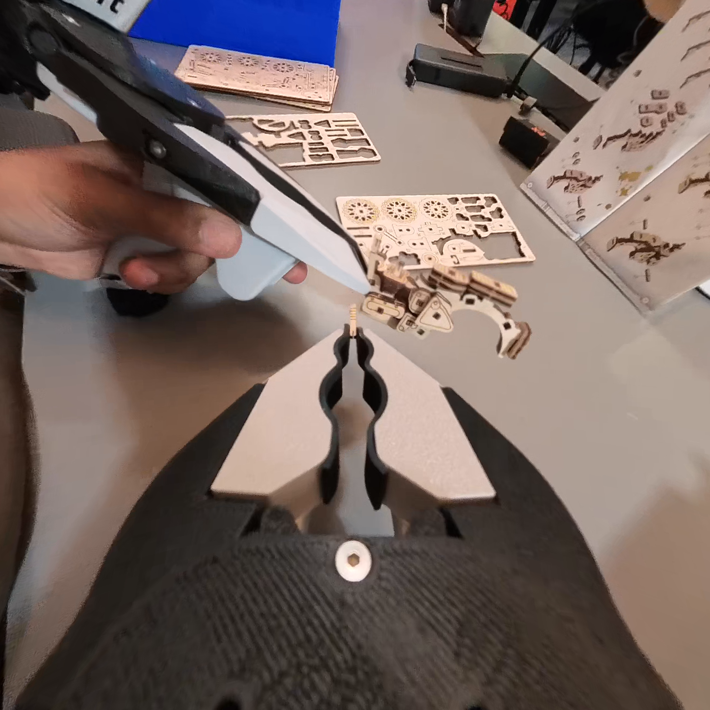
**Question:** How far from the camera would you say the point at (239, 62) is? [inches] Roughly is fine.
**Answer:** 14 in.

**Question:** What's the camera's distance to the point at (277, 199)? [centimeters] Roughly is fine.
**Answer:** 13 cm.

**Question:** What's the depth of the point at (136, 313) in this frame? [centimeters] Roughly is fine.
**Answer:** 19 cm.

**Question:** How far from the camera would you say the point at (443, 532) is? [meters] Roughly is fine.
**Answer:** 0.06 m.

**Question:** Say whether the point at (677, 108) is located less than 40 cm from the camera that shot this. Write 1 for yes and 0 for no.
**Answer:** 1

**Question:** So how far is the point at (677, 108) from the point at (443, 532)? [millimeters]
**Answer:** 360 mm.

